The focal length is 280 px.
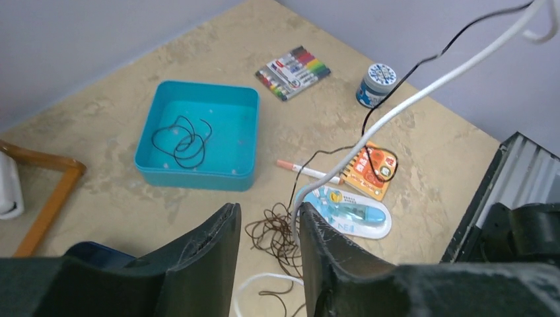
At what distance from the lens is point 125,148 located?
498 mm

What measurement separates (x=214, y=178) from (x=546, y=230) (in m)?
0.452

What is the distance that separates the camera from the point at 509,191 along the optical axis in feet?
1.762

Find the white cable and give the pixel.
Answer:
(422, 92)

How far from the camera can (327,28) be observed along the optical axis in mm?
752

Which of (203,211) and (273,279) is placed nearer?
(273,279)

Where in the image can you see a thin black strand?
[364, 121]

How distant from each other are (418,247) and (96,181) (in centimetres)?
54.4

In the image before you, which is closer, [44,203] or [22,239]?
[22,239]

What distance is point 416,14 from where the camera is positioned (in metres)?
0.588

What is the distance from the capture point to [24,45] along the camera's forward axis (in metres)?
0.445

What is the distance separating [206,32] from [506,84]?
656 mm

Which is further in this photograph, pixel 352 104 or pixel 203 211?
pixel 352 104

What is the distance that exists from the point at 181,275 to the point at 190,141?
0.484m

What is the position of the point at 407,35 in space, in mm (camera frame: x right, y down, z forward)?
(275, -279, 627)

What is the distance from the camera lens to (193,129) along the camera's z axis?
0.519m

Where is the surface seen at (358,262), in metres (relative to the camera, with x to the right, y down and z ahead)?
(0.019, 0.026, 0.073)

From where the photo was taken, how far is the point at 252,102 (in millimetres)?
552

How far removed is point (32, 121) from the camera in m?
0.502
